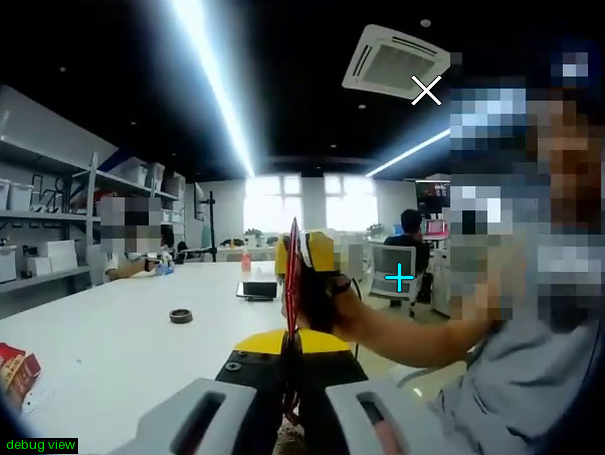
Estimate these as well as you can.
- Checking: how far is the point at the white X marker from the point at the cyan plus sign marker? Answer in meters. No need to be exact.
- 2.3 meters
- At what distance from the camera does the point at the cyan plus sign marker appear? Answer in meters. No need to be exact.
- 2.0 meters
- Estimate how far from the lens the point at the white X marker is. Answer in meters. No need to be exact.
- 1.9 meters
